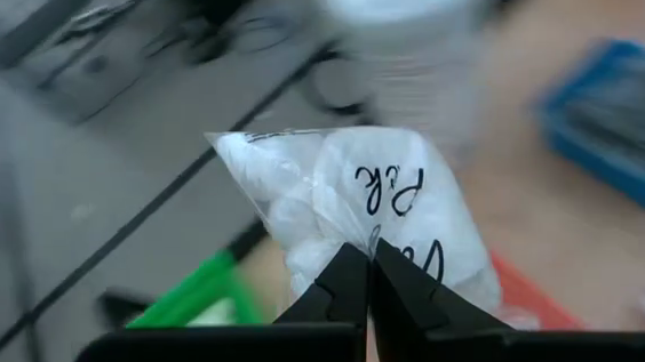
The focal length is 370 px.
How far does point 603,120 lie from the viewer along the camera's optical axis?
0.306 metres

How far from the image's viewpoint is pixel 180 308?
39.1 centimetres

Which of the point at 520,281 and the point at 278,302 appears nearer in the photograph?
the point at 520,281

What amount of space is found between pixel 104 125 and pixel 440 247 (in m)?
2.385

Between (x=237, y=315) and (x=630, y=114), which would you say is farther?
(x=237, y=315)

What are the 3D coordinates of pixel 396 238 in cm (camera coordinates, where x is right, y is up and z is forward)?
(2.3, -1.8, 11.7)

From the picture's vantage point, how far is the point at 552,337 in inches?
1.33

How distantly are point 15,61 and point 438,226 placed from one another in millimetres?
2779

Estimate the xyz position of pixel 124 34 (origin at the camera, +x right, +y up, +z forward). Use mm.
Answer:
(-1320, 974, 2483)

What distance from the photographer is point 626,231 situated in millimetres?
318

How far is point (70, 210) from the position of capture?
1874mm

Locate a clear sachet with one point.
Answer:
(360, 209)

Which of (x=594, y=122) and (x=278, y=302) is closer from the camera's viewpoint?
(x=594, y=122)

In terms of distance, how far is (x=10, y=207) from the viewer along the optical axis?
205.6 cm

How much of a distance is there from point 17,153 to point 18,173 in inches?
7.27

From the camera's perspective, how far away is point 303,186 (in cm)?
12.2

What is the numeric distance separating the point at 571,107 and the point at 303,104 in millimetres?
1369

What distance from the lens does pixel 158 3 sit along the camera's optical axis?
2510 millimetres
